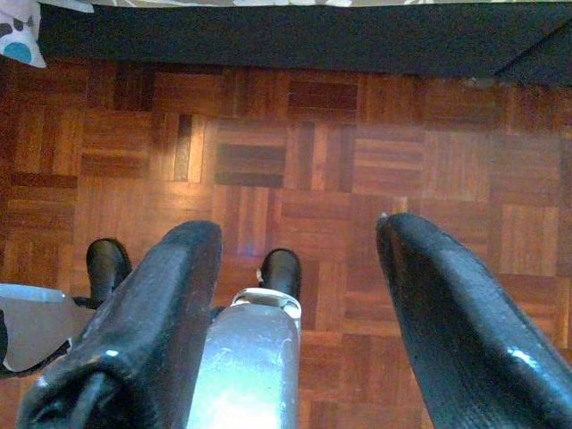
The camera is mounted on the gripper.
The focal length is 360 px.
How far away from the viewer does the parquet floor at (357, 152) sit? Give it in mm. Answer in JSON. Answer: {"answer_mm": 678}
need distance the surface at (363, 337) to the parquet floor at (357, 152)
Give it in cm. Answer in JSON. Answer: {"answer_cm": 35.2}
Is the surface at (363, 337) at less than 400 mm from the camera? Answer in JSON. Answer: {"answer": false}
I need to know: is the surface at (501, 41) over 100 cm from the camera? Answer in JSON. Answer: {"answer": false}
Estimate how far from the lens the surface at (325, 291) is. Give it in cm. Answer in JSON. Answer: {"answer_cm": 67.7}
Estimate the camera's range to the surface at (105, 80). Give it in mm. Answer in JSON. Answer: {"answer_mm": 683}
